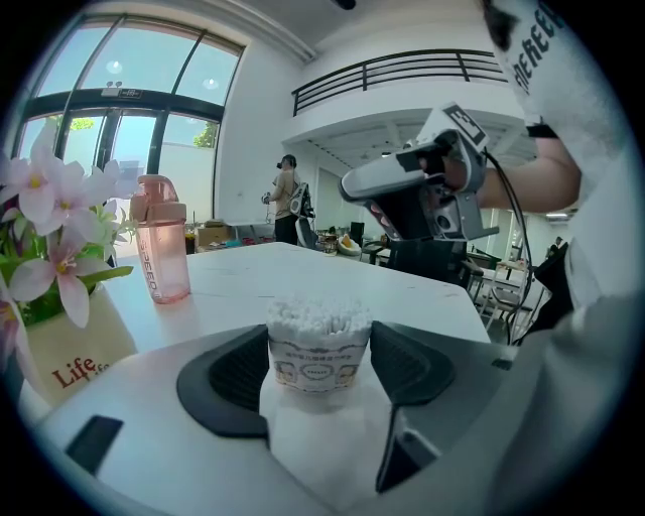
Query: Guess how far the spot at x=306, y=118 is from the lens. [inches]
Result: It's about 84.0 inches away.
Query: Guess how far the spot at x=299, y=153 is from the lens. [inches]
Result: It's about 114.6 inches away.
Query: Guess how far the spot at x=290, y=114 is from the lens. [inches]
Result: It's about 95.7 inches away.
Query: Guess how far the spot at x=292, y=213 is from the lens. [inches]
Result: It's about 75.2 inches away.
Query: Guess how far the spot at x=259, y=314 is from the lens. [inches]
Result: It's about 7.8 inches away.
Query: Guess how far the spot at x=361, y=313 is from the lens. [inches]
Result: It's about 3.3 inches away.
